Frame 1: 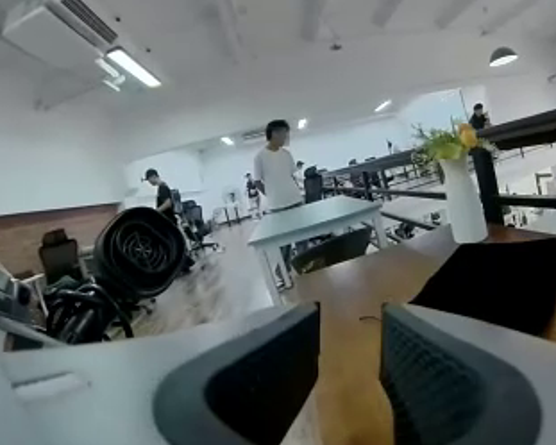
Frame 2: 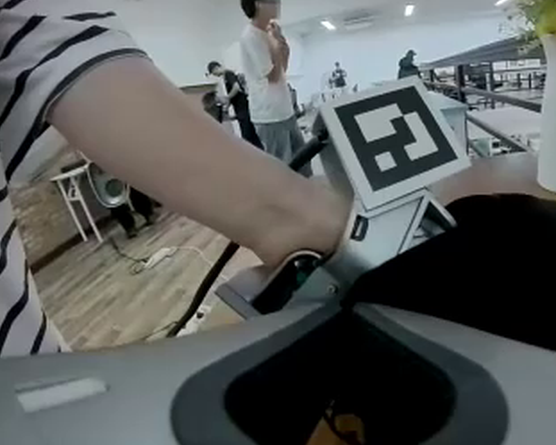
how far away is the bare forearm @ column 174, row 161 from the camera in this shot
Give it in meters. Roughly 0.16 m.
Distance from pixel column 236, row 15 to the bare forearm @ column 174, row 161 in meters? Roughly 5.88 m.
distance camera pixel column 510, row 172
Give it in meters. Roughly 0.40 m.
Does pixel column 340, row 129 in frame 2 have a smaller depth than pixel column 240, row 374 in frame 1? Nope.
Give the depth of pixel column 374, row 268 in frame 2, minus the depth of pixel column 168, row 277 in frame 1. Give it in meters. -0.12 m.
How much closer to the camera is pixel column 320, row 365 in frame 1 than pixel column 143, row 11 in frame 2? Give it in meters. 3.14 m.
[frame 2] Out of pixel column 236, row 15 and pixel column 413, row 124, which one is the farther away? Pixel column 236, row 15.
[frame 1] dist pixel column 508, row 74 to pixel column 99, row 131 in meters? Roughly 8.23 m.
